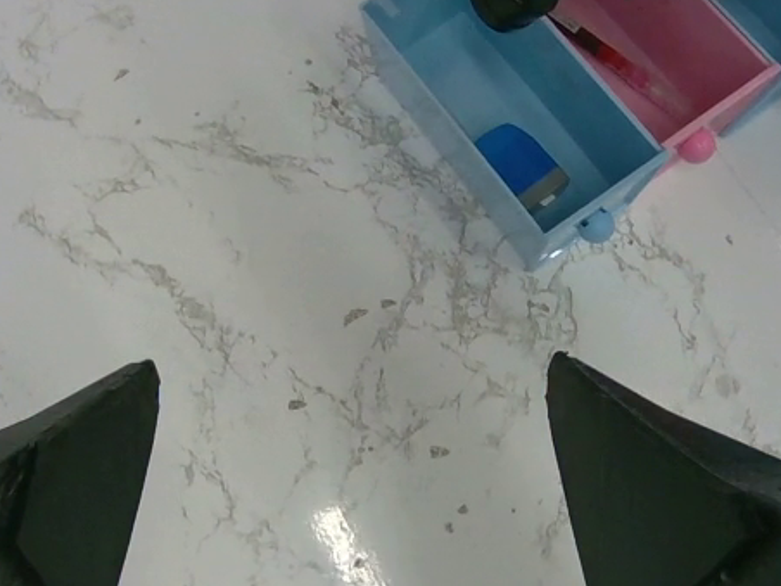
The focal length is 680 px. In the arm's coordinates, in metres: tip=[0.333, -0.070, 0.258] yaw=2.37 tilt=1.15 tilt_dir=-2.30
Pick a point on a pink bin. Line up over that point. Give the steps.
Pink bin: pixel (671, 30)
Where the gripper would land: (401, 438)
Gap right in the image ≈ 0.163 m
Gap up in the image ≈ 0.224 m
Image right, in the arm's axes = (cos(yaw), sin(yaw)) = (cos(2.37), sin(2.37)) = (-0.717, 0.697)
Image up, in the arm's axes = (-sin(yaw), cos(yaw)) = (-0.697, -0.717)
Move = gap right * image right + gap up * image up = 0.163 * (-0.717, 0.697) + 0.224 * (-0.697, -0.717) = (-0.273, -0.047) m
New position = tip + move = (0.333, -0.070) + (-0.273, -0.047) = (0.060, -0.117) m
Distance to move = sqrt((-0.273)^2 + (-0.047)^2) = 0.277 m
Already lined up (within 0.02 m)? 0.277 >= 0.02, so no
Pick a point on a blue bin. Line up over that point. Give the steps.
Blue bin: pixel (463, 80)
Where the gripper would land: (401, 438)
Gap right in the image ≈ 0.046 m
Gap up in the image ≈ 0.219 m
Image right, in the arm's axes = (cos(yaw), sin(yaw)) = (cos(2.37), sin(2.37)) = (-0.717, 0.697)
Image up, in the arm's axes = (-sin(yaw), cos(yaw)) = (-0.697, -0.717)
Move = gap right * image right + gap up * image up = 0.046 * (-0.717, 0.697) + 0.219 * (-0.697, -0.717) = (-0.186, -0.125) m
New position = tip + move = (0.333, -0.070) + (-0.186, -0.125) = (0.147, -0.195) m
Distance to move = sqrt((-0.186)^2 + (-0.125)^2) = 0.224 m
Already lined up (within 0.02 m)? 0.224 >= 0.02, so no
